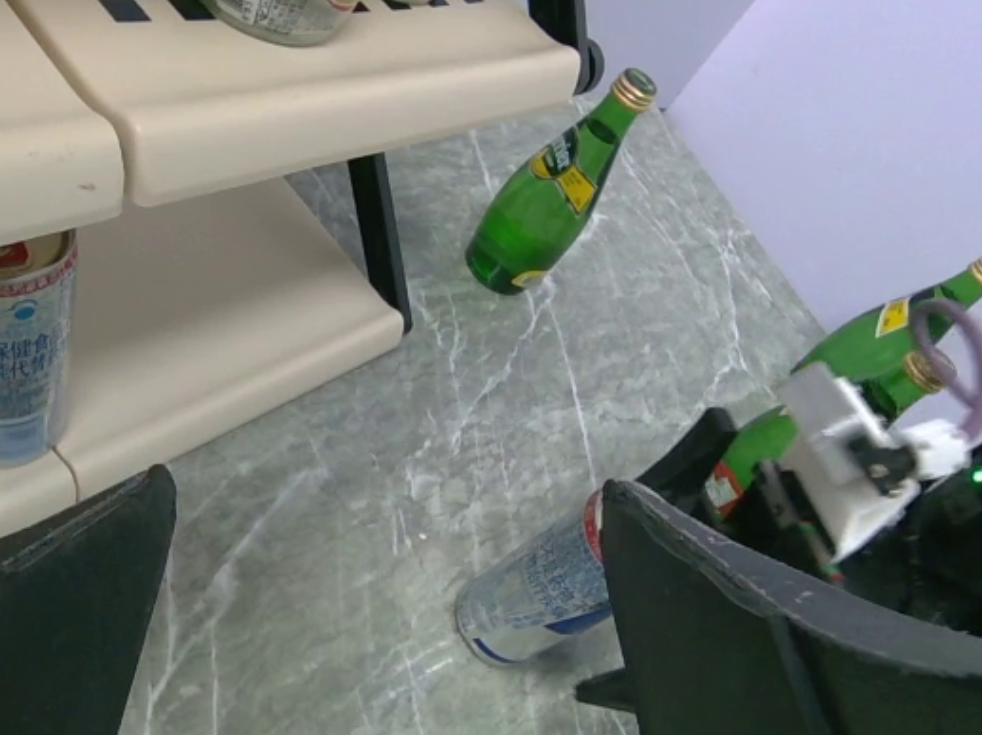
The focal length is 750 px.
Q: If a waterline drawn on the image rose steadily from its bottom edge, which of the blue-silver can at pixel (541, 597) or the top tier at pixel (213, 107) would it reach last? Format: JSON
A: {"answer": "the top tier"}
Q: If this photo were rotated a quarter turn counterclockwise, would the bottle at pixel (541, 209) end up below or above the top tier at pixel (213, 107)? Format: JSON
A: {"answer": "above"}
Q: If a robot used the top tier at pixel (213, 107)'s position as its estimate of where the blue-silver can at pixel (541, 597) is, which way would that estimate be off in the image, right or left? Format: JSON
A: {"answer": "left"}
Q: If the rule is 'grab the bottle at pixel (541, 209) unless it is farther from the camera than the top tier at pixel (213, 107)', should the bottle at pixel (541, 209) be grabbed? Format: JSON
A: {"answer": "no"}
